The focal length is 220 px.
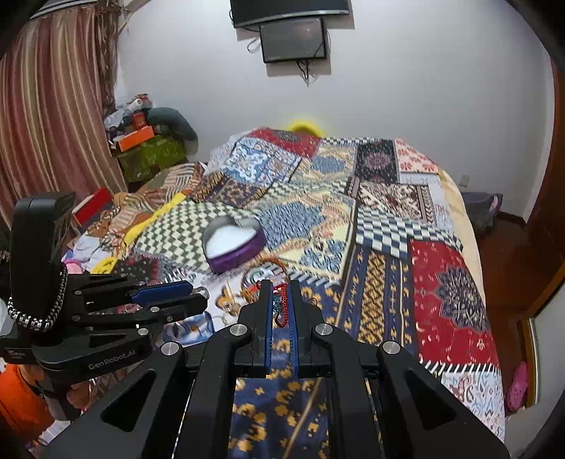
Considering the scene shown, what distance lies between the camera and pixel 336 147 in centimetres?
73.9

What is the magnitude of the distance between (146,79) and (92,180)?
1000mm

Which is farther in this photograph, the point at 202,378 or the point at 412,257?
the point at 412,257

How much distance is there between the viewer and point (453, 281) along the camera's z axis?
0.701 feet

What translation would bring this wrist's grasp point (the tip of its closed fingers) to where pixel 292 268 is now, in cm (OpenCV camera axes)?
(2.0, 0.5, 13.0)

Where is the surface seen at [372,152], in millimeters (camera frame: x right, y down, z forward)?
(331, -274, 652)

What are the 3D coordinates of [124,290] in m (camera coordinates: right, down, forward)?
(-0.129, 0.049, 0.150)

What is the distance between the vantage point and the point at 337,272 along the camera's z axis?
9.93 inches

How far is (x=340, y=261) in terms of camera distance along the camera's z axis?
0.26 meters

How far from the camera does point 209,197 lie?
535mm

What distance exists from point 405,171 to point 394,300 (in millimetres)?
480

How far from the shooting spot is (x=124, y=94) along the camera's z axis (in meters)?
1.46

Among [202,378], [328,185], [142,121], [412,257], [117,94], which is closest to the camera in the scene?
[202,378]

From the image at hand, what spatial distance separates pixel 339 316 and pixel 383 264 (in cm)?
10.9

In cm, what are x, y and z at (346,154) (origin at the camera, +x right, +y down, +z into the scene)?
(24.9, -27.7, 70.1)

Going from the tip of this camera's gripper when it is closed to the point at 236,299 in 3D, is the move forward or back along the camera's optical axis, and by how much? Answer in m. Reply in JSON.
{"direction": "forward", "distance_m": 0.102}

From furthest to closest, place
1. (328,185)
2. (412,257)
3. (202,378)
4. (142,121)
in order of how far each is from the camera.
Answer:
(142,121)
(328,185)
(412,257)
(202,378)

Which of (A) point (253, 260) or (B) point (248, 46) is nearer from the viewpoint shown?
(A) point (253, 260)

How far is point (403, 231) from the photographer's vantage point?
304mm

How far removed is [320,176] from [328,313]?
475 millimetres

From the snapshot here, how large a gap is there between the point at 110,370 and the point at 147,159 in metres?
1.64

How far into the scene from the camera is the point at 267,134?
732mm

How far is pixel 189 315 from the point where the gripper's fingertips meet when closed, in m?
0.08

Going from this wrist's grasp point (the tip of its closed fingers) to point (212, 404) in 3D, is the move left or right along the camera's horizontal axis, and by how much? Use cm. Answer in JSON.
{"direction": "left", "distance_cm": 1.8}

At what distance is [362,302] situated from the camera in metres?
0.22

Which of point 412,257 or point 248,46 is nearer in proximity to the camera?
point 412,257

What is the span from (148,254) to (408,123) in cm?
147.1
